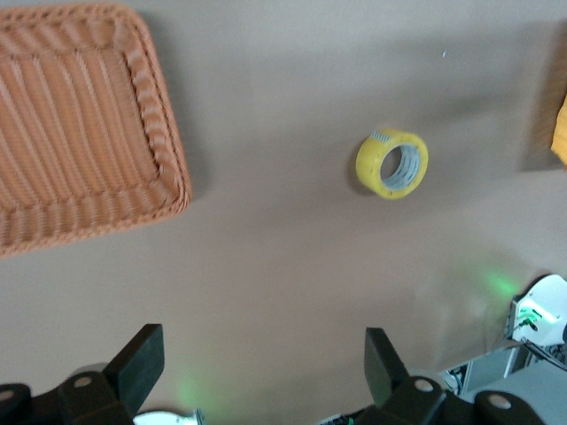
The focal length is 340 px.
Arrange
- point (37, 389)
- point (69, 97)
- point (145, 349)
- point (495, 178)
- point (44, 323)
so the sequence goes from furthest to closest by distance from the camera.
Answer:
point (495, 178) > point (37, 389) > point (44, 323) > point (69, 97) > point (145, 349)

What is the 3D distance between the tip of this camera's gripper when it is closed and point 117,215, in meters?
0.353

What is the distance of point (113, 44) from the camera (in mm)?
396

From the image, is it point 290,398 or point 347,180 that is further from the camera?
point 290,398

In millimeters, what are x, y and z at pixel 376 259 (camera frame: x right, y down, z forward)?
(182, 88, 694)

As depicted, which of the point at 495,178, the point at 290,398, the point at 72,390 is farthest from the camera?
the point at 290,398

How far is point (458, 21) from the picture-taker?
21.33 inches

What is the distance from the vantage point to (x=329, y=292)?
68.8 cm

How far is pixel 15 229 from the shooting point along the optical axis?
1.385 ft

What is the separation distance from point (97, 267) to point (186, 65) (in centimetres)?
32.0

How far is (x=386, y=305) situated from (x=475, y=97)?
45.4 centimetres

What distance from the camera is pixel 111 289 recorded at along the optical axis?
532 mm

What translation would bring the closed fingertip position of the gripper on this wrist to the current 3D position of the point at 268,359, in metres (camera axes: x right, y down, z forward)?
(-0.026, 0.233, 0.544)

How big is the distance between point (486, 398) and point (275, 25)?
479mm

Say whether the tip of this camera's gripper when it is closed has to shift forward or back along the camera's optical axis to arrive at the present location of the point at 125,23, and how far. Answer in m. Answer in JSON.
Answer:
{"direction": "forward", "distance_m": 0.187}

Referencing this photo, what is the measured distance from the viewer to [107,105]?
0.425m

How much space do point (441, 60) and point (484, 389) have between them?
1012 millimetres

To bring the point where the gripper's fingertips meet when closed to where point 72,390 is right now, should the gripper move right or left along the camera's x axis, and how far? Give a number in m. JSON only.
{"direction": "left", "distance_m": 0.053}

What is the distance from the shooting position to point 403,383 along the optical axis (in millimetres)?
110

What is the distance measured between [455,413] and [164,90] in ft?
1.306

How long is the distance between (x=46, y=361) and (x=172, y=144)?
1.391 ft

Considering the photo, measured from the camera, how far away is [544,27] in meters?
0.600

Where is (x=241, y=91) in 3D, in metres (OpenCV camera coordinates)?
(-0.063, -0.174, 0.477)

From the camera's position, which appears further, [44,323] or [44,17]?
[44,323]

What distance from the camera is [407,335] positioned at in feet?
2.720

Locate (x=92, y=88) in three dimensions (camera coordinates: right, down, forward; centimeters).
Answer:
(-23.5, -15.5, 41.3)

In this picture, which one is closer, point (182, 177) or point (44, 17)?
point (44, 17)
